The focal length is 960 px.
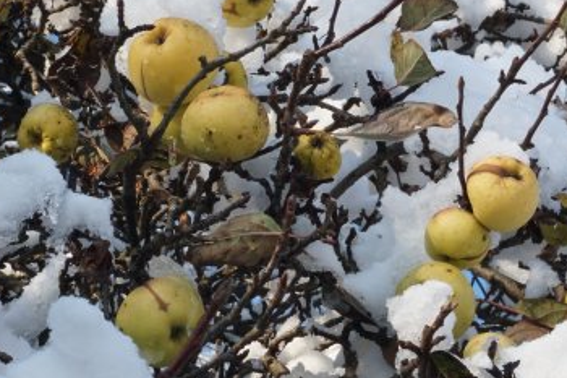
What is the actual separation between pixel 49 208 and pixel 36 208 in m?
0.03

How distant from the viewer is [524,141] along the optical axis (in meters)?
2.11

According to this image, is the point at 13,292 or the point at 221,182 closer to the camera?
the point at 221,182

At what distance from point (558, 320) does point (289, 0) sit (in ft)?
4.01

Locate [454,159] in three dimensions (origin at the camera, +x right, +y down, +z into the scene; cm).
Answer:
(37, -6, 209)

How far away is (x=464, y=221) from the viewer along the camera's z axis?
1.91 metres

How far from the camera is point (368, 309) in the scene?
6.26ft

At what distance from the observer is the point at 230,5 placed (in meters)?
2.14

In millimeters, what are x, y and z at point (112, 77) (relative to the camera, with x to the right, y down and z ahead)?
(-309, -202, 1737)

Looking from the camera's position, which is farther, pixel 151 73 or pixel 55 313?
pixel 151 73

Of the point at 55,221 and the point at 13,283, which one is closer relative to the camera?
the point at 55,221

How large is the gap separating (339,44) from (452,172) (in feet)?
1.93

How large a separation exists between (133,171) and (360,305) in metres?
0.52

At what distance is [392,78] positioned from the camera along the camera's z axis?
85.1 inches

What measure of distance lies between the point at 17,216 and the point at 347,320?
2.55 ft

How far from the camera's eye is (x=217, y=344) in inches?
115

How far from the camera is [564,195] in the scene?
227 centimetres

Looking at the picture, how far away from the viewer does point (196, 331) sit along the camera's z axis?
882mm

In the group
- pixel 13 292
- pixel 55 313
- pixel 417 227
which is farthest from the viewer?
pixel 13 292

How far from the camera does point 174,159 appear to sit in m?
1.83

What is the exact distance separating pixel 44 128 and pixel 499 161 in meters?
1.08

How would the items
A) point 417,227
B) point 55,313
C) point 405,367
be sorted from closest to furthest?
point 55,313 < point 405,367 < point 417,227

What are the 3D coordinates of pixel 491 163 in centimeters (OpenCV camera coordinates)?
(42, -5, 196)
